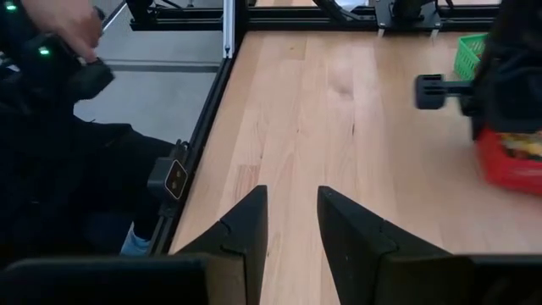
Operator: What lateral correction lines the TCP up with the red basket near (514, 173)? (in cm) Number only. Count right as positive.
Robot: +28.5
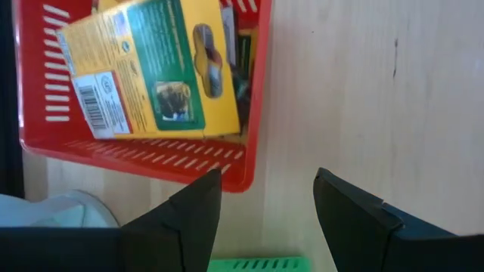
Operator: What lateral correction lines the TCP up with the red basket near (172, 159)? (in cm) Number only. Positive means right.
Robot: -5.3
